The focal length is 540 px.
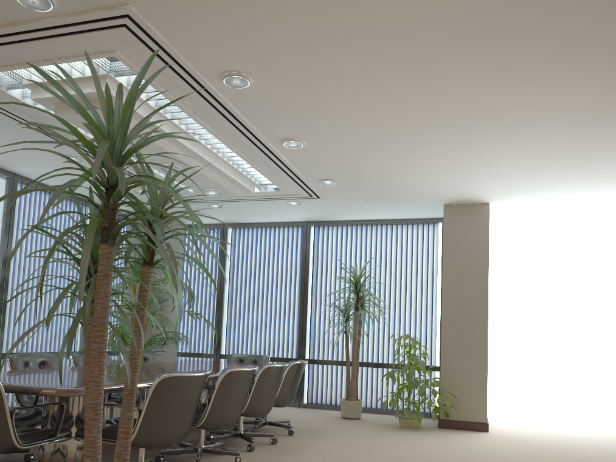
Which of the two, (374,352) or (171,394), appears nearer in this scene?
(171,394)

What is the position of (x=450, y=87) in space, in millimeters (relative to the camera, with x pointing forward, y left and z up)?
(4161, -1071, 1064)

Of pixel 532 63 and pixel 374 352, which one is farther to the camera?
pixel 374 352

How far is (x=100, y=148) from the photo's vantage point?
5.19 feet

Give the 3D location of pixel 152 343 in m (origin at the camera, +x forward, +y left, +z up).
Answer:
(8.45, 2.48, -1.79)

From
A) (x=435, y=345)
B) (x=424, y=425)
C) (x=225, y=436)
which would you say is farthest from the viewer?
(x=435, y=345)

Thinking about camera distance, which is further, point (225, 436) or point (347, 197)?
point (347, 197)

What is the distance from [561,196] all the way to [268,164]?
3733mm

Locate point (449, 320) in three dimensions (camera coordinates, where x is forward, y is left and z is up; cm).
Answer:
(716, -191, -121)

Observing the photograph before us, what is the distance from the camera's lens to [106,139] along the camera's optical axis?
1791mm

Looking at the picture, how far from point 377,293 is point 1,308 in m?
5.25

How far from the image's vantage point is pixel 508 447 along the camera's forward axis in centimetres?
576

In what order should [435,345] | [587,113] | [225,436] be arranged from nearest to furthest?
1. [587,113]
2. [225,436]
3. [435,345]

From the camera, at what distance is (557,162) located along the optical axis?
5645 mm

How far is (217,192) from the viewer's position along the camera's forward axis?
657cm

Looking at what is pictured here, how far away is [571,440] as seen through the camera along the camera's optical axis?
6384 millimetres

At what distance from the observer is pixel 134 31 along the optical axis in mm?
3564

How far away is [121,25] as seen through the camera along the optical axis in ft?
11.5

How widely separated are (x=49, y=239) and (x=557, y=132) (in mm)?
6506

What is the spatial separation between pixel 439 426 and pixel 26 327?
5.64 metres

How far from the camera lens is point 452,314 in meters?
7.17

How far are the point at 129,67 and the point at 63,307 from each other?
4832 millimetres

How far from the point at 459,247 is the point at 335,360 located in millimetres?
2688
